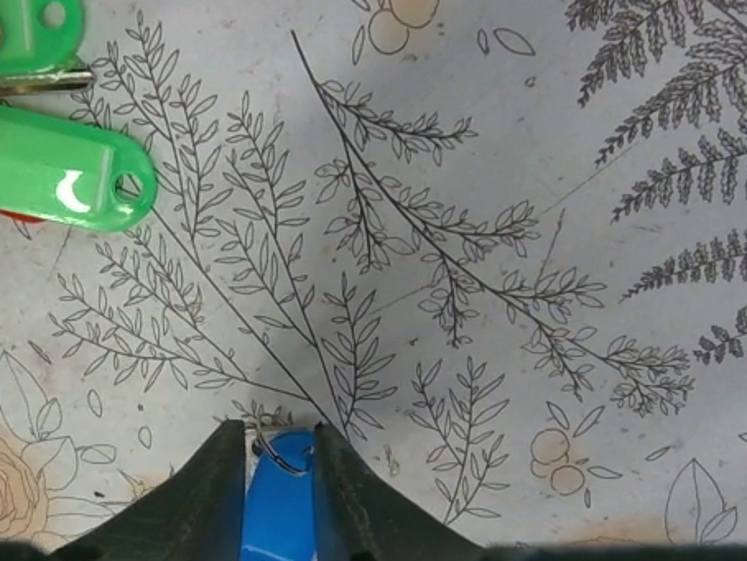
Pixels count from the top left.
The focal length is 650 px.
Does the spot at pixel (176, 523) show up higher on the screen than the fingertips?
No.
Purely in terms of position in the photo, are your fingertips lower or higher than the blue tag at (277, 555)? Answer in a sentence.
The fingertips are higher in the photo.
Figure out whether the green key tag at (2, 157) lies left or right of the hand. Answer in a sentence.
To bring the tool in line with the green key tag at (2, 157), nudge it left.
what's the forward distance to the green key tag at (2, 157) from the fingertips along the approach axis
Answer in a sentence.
In the gripper's forward direction, the gap from the tips to the green key tag at (2, 157) measures 4.1cm.
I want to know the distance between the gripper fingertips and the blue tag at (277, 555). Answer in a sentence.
From the fingertips, the distance to the blue tag at (277, 555) comes to 3.6cm.
